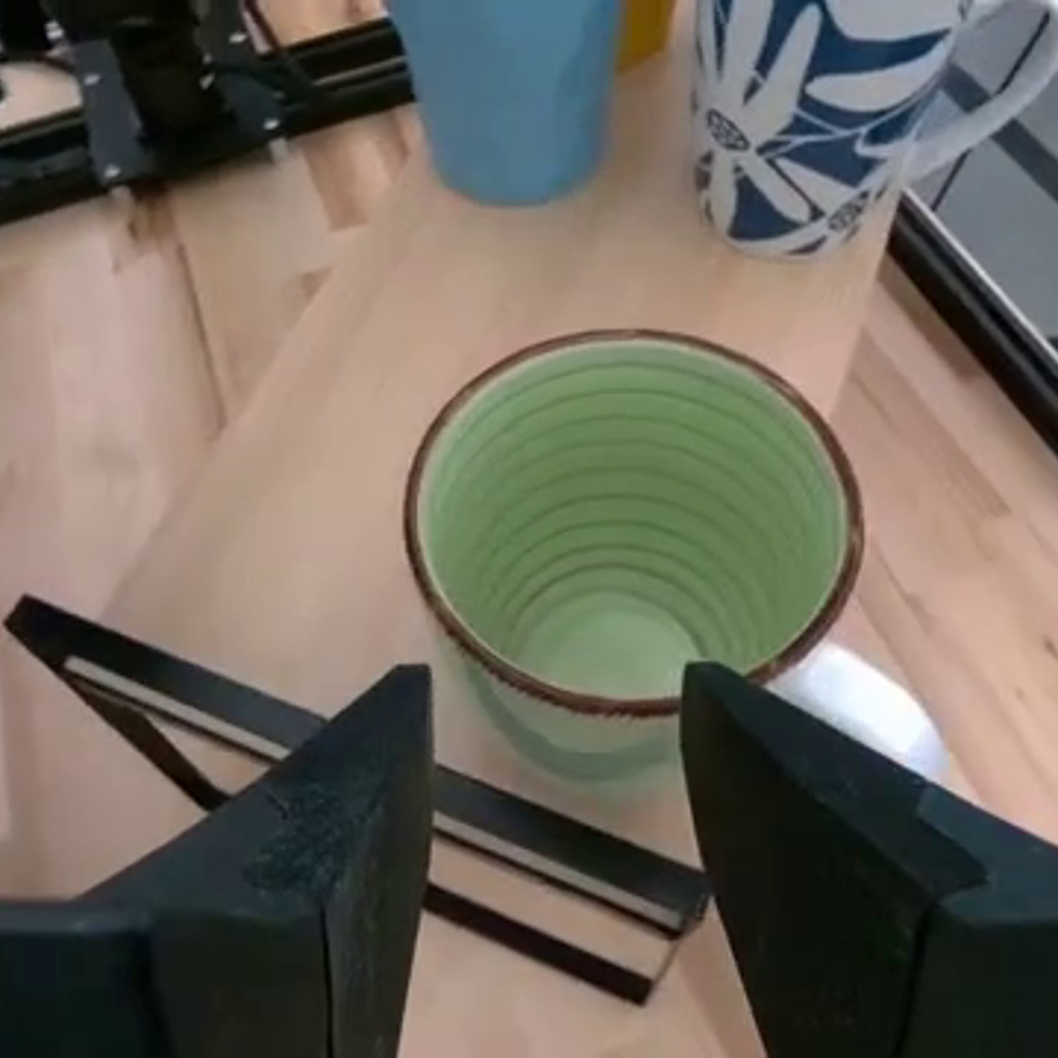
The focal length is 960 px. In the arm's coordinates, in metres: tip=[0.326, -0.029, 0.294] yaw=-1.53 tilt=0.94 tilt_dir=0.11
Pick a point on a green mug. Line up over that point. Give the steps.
Green mug: at (630, 545)
Where the gripper would land: (581, 1018)
Gap right in the picture ≈ 0.019 m
Gap up in the picture ≈ 0.090 m
Picture right, in the arm's axes = (cos(yaw), sin(yaw)) = (cos(-1.53), sin(-1.53)) = (0.041, -0.999)
Picture up, in the arm's axes = (-sin(yaw), cos(yaw)) = (0.999, 0.041)
Move = gap right * picture right + gap up * picture up = 0.019 * (0.041, -0.999) + 0.090 * (0.999, 0.041) = (0.091, -0.015) m
New position = tip + move = (0.326, -0.029) + (0.091, -0.015) = (0.417, -0.044) m
Distance to move = sqrt(0.091^2 + (-0.015)^2) = 0.092 m
Lined up already (within 0.02 m)? 0.092 >= 0.02, so no
